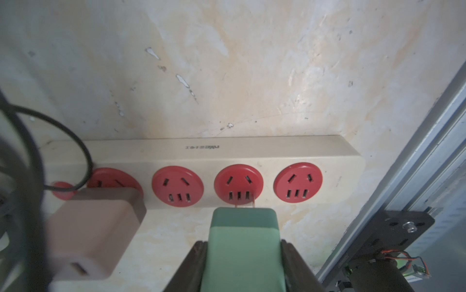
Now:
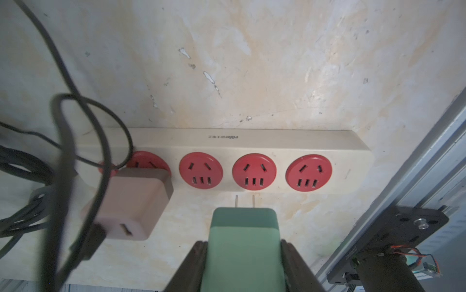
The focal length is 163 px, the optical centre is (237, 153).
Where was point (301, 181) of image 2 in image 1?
[290, 192]
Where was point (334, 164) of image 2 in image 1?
[325, 171]
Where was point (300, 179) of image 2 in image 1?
[289, 190]
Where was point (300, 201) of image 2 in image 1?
[289, 211]
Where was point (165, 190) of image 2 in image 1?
[134, 213]
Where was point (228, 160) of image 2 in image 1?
[209, 173]
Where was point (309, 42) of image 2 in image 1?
[291, 42]
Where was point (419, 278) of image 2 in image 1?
[409, 281]
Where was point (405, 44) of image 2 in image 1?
[388, 45]
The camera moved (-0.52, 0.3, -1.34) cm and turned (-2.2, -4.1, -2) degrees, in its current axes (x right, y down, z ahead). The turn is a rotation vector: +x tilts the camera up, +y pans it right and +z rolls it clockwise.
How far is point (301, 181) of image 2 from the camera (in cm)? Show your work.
Match in image 1: (290, 192)
Lens distortion: small
Corrected for the turn = (290, 192) rotated by (2.2, 4.1, 2) degrees = (301, 188)
Shift in y = 188 − 181 = 7 px, too small to triangulate
Depth ≈ 13.5 cm
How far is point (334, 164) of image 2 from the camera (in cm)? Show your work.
Match in image 1: (325, 171)
Lens distortion: small
Corrected for the turn = (325, 171) rotated by (2.2, 4.1, 2) degrees = (340, 169)
Shift in x = 340 − 334 = 6 px, too small to triangulate
Depth ≈ 12.8 cm
